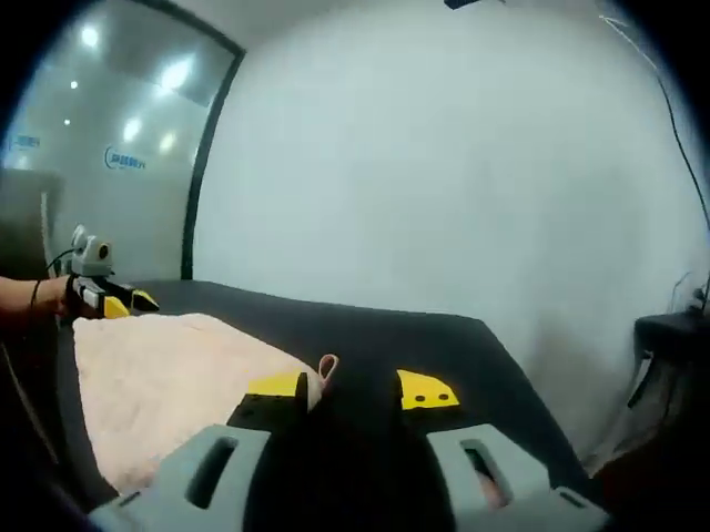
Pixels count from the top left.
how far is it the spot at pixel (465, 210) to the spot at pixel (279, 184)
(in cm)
About 64.0 cm, straight-line.
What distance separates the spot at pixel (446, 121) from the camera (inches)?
The depth is 23.0 in.
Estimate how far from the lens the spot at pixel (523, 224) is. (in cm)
Looks like 51.5 cm.
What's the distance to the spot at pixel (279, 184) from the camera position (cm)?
It's roughly 79.9 cm from the lens.
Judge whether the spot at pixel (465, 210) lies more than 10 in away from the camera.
yes
